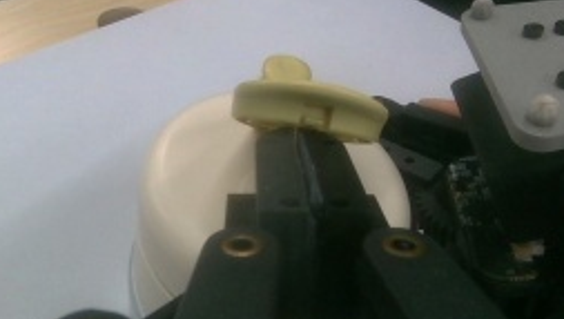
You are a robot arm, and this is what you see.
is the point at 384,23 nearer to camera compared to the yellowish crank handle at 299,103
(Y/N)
N

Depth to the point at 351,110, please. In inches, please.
Roughly 4.0 in

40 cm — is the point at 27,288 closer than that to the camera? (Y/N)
Y

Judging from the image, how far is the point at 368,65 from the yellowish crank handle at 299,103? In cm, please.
Roughly 31.2 cm

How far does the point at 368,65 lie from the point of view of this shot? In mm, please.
Roughly 399 mm

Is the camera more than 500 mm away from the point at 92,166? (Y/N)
N

